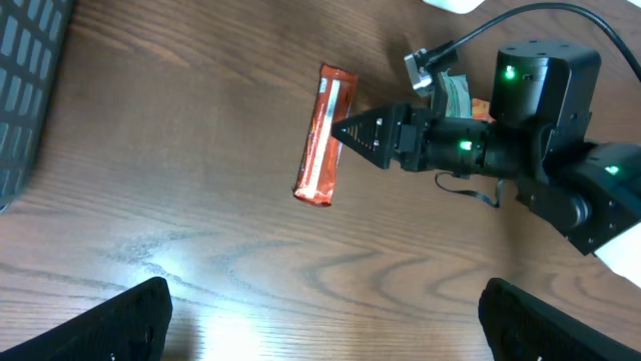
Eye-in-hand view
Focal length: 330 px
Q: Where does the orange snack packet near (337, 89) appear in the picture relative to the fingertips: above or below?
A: Above
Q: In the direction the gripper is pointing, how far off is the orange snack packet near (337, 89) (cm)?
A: About 36.6 centimetres
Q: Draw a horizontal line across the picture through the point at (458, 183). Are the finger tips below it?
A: Yes
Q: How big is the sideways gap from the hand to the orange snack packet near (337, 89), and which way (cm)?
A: Right by 1.8 centimetres
